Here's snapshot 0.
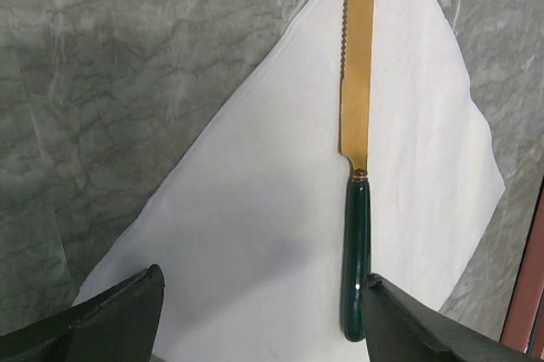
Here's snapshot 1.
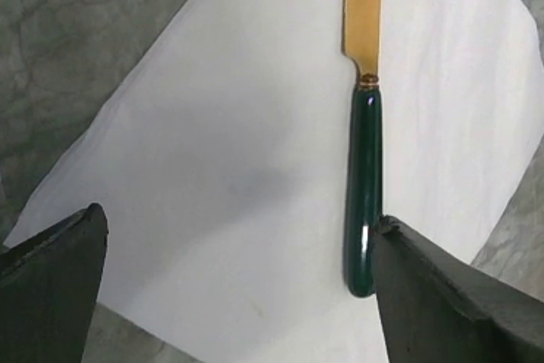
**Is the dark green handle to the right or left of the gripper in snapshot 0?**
Right

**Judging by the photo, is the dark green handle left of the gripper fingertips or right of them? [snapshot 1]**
Right

